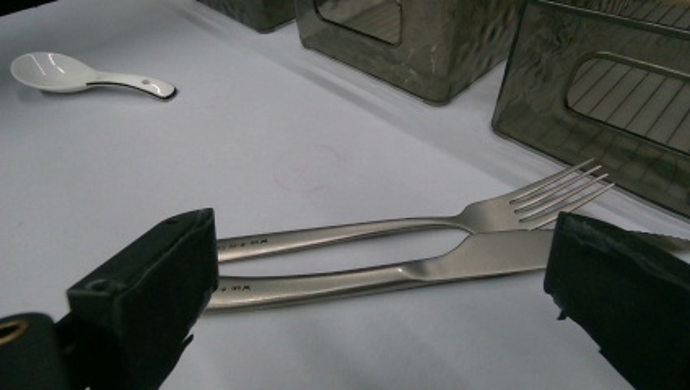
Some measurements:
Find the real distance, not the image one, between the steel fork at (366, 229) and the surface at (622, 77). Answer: About 0.206 m
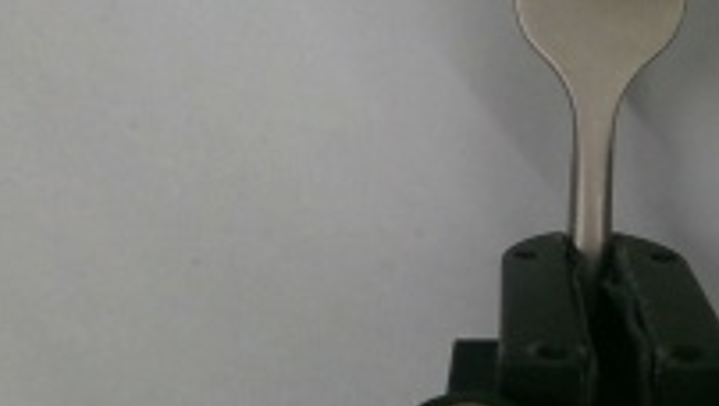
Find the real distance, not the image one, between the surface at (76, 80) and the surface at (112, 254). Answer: About 0.029 m
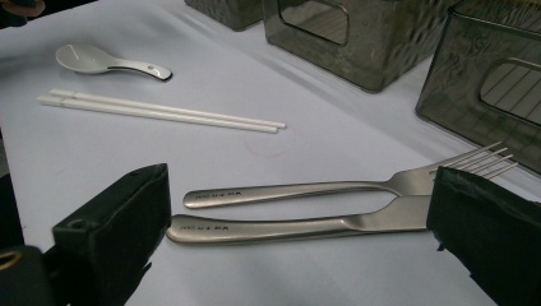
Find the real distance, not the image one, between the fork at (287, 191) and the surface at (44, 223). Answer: About 0.162 m
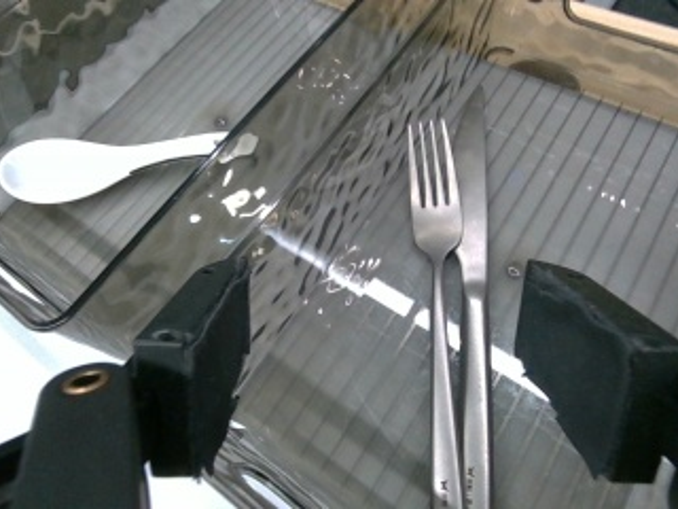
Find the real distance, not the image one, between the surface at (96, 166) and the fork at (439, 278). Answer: About 0.196 m
